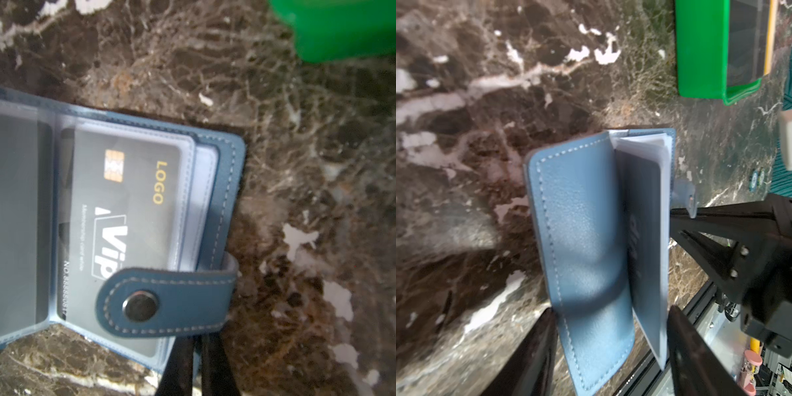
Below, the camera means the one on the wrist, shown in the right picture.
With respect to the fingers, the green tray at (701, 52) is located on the right.
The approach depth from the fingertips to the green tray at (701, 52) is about 12.1 centimeters.
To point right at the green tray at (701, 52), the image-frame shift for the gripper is up.
